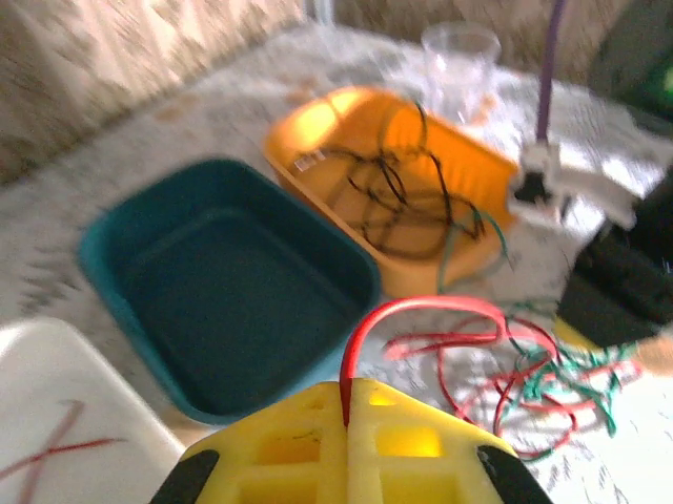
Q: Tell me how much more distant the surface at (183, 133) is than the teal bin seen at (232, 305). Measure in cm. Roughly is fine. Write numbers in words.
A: eighteen centimetres
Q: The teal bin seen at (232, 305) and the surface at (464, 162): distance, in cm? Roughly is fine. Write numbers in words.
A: twenty-six centimetres
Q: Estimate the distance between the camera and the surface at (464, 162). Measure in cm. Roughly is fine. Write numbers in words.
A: forty centimetres
